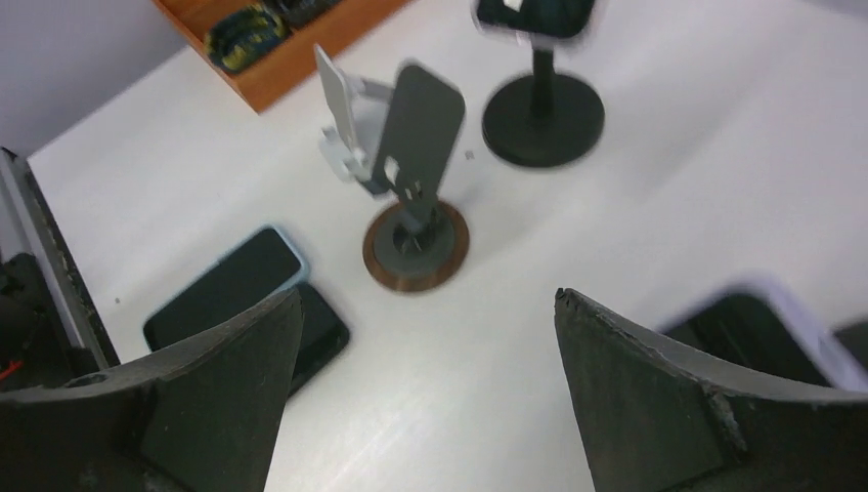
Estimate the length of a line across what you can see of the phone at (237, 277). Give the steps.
Actual size ~ 15.1 cm
Endpoints: (144, 326), (296, 247)
Apparent size = sqrt((296 - 144)**2 + (326 - 247)**2) = 171 px
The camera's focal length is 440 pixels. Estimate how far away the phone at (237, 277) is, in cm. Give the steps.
Depth = focal length * actual size / apparent size = 440 * 15.1 / 171 = 38.9 cm
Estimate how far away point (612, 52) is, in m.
0.45
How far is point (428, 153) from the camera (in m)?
0.29
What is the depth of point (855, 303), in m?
0.30
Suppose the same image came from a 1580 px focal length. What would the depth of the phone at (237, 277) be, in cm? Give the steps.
Depth = focal length * actual size / apparent size = 1580 * 15.1 / 171 = 139.5 cm
